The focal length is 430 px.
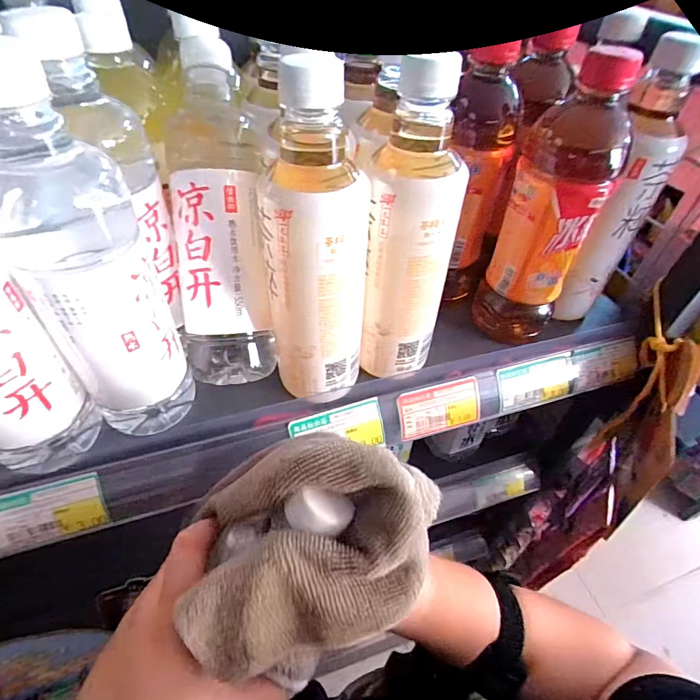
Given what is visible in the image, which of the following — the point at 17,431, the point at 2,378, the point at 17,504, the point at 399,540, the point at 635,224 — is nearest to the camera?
the point at 399,540

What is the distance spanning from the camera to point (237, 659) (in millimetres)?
189

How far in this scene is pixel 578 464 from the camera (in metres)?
0.583

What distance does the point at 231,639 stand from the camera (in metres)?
0.188

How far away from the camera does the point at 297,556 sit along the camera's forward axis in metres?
0.184

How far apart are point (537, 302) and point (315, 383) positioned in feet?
0.633

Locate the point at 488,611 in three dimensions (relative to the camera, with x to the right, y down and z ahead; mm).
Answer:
(86, 163, 268)

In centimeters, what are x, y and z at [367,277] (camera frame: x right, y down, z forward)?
(1.1, -4.8, 28.4)

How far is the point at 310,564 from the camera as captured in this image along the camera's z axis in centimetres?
18.3

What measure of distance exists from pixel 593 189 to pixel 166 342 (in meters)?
0.294

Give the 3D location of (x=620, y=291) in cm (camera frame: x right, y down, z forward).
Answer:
(26.7, -5.8, 42.4)

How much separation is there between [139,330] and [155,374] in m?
0.037

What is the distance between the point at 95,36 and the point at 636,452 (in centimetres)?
55.1

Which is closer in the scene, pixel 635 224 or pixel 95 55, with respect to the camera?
pixel 95 55

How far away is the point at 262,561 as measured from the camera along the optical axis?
0.183m

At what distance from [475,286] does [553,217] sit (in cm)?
10.8

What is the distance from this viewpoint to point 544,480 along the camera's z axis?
27.71 inches

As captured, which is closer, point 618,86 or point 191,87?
point 618,86

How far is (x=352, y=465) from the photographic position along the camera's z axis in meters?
0.188

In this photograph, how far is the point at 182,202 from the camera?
0.275 m

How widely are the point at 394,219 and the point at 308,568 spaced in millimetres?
187

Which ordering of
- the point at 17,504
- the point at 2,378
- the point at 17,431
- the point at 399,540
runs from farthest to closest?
the point at 17,504
the point at 17,431
the point at 2,378
the point at 399,540
